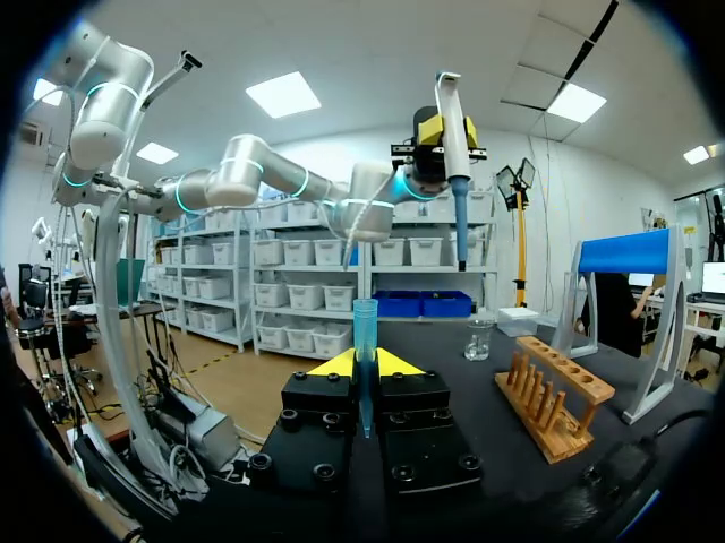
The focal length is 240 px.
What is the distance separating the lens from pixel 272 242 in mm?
2128

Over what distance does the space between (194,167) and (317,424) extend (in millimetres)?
4736

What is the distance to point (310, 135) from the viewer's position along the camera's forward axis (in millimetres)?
2734

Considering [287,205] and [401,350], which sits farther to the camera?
[287,205]

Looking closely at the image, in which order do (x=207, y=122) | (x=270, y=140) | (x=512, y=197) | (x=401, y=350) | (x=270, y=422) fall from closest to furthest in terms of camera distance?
(x=401, y=350)
(x=270, y=422)
(x=512, y=197)
(x=207, y=122)
(x=270, y=140)

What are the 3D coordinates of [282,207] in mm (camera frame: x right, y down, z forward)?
(-842, -566, 2234)

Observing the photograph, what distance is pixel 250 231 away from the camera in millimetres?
2274

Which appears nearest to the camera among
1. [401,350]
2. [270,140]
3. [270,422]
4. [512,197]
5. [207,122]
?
[401,350]

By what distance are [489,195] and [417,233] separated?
835mm

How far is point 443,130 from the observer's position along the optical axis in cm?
20.3

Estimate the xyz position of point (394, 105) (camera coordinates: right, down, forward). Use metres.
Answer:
(0.292, -1.681, 2.122)

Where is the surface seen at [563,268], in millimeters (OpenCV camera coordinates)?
(2313, 52, 2116)

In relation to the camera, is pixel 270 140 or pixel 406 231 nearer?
pixel 406 231

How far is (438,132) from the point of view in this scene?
0.20 m

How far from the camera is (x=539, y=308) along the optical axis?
2154mm

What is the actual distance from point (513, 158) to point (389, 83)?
65.85 inches

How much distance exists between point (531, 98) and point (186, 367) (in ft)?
14.06

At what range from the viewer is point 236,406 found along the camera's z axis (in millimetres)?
1245

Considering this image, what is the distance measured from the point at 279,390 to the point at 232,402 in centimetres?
38.9

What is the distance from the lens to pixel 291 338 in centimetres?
212.8

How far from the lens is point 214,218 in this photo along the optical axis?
2400mm

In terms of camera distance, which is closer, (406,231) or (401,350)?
(401,350)

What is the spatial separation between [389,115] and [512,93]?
1404mm
